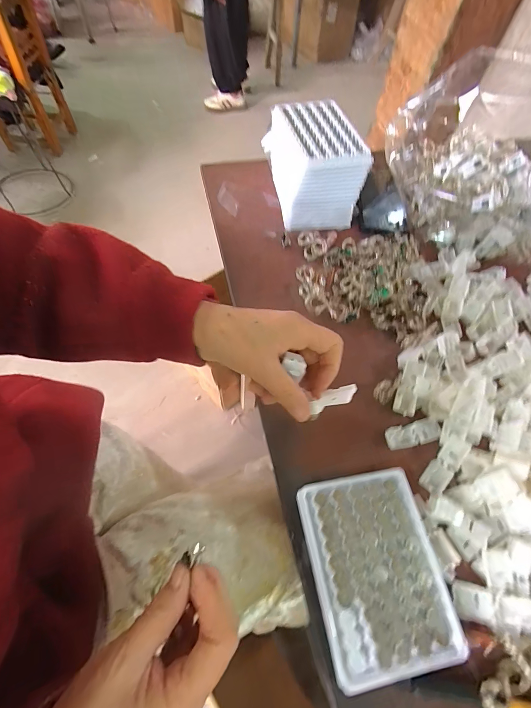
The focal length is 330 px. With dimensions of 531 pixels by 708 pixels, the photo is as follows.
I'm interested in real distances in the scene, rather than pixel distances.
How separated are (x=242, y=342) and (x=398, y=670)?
0.832 ft

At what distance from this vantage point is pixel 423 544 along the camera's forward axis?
26.8cm

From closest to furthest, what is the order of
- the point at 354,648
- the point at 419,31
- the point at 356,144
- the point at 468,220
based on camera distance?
1. the point at 354,648
2. the point at 356,144
3. the point at 468,220
4. the point at 419,31

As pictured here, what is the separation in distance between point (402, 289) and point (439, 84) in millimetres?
253

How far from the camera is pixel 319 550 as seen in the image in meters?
0.260

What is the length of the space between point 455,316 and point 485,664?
0.313m

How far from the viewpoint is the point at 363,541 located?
0.870ft

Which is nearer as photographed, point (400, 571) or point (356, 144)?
point (400, 571)

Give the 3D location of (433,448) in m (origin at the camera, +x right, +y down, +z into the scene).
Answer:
(0.165, 0.092, 0.319)

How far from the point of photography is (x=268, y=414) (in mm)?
313

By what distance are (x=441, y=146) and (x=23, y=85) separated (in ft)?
5.949

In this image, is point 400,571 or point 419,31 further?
point 419,31

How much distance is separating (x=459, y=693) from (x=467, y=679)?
0.43 inches

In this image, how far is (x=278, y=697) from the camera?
0.482 m

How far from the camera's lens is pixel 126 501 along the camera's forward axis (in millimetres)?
383

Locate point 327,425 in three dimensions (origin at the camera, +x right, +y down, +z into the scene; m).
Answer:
(0.062, 0.071, 0.323)

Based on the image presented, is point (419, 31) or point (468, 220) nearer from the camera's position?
point (468, 220)

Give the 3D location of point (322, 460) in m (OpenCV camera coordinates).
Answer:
(0.055, 0.103, 0.315)

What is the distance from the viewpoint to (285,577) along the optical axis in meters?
0.303

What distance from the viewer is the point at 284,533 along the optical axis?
30.7 cm

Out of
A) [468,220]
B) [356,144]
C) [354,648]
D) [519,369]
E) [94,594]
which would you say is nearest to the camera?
[354,648]

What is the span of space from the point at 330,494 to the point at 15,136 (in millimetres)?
2243

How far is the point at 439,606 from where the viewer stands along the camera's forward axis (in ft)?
0.814
